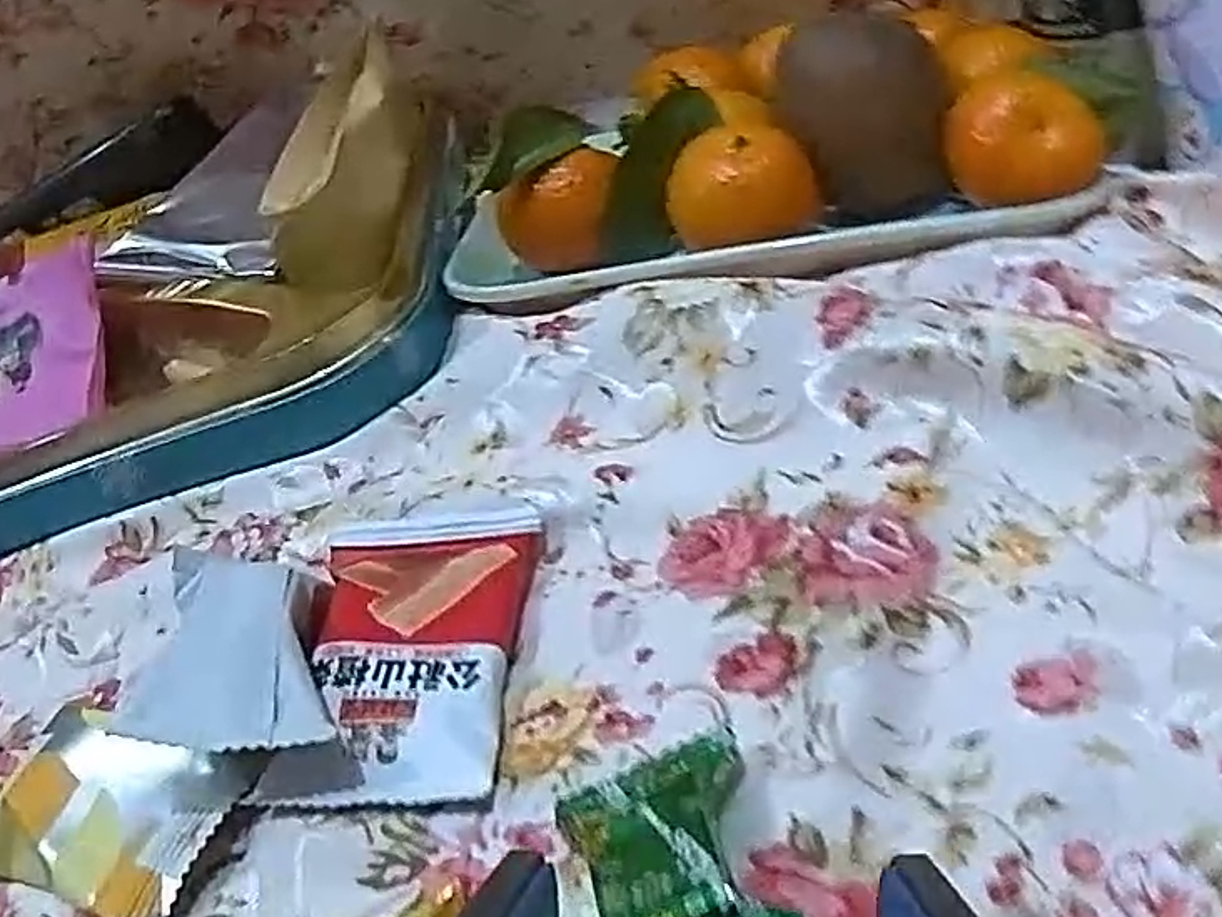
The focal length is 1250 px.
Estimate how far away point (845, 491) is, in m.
0.26
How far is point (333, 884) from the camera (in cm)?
21.1
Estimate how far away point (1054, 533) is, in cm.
23.6
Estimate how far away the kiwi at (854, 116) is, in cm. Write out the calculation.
Real size: about 4.6 cm
Edges: (780, 118), (944, 115)
Apparent size = sqrt((944 - 780)^2 + (118 - 115)^2) = 164 px
Depth = focal length * real size / apparent size = 1250 * 4.6 / 164 = 35.1 cm
